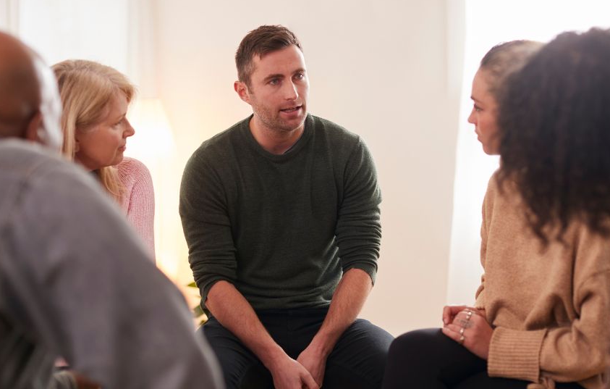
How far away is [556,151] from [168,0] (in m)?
3.56

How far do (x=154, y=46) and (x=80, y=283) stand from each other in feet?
12.6

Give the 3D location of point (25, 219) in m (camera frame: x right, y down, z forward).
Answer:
(-0.27, 0.02, 0.76)

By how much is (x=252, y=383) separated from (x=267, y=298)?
0.91ft

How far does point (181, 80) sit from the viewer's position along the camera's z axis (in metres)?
4.39

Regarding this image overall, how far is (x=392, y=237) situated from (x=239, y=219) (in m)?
1.43

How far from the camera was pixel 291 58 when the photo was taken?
2.44 m

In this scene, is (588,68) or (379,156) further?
(379,156)

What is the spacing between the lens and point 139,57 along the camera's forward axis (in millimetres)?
4355

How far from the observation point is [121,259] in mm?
778

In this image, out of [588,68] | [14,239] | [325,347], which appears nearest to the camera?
[14,239]

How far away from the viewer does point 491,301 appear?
5.88ft

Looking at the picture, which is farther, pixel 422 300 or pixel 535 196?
pixel 422 300

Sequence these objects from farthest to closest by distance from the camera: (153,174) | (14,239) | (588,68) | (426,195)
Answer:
1. (153,174)
2. (426,195)
3. (588,68)
4. (14,239)

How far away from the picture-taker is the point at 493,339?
67.4 inches

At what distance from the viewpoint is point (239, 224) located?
8.00 feet

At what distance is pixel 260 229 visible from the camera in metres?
2.42

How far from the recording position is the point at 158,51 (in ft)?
14.6

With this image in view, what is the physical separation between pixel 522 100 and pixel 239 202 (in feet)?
4.45

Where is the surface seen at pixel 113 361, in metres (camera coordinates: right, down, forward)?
(-0.19, 0.16, 0.77)

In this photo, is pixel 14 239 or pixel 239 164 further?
pixel 239 164

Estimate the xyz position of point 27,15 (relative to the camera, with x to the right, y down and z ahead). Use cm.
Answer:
(-138, -89, 394)

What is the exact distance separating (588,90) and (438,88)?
2.44 m
